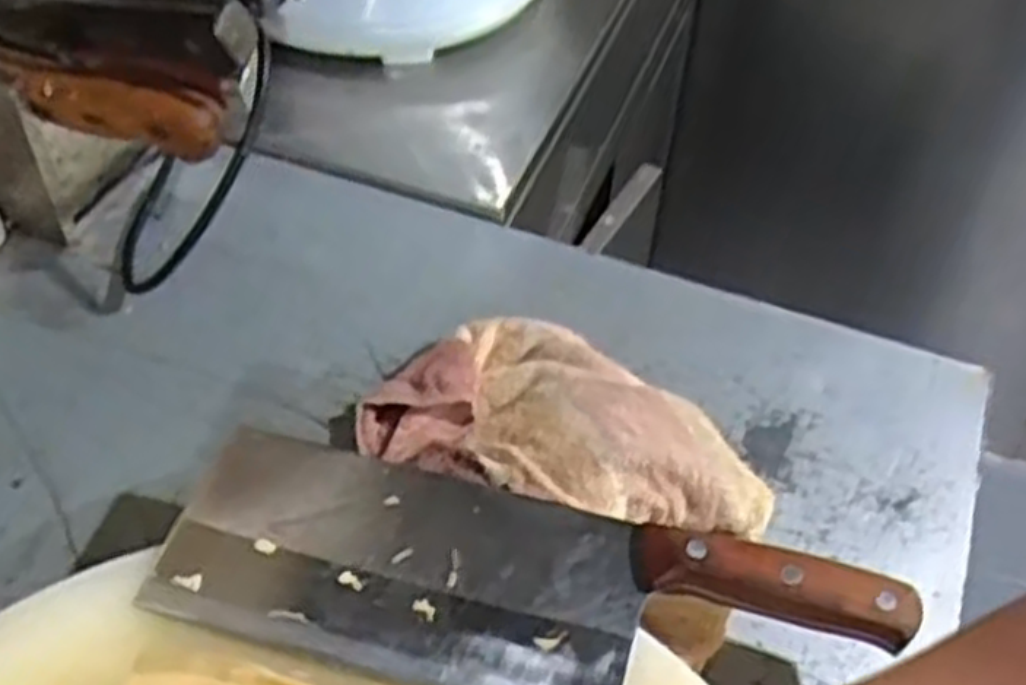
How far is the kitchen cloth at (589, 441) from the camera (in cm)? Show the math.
Endpoints: (357, 401), (774, 507)
Actual size ≈ 22.5 cm
Size in the image = √((774 − 357)² + (507 − 401)²) = 430 px
Focal length ≈ 1090 px
Depth = focal length × actual size ÷ size in the image = 1090 × 22.5 ÷ 430 = 57.0 cm
